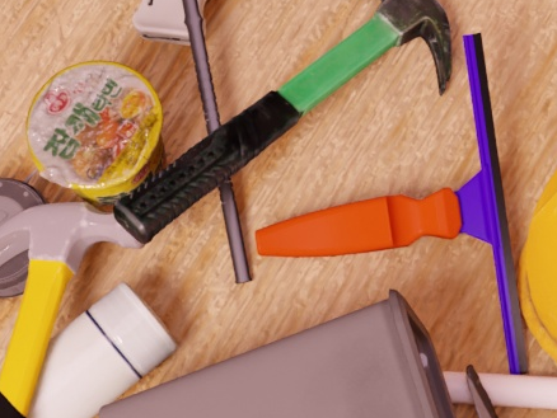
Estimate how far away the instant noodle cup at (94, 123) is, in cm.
87.3
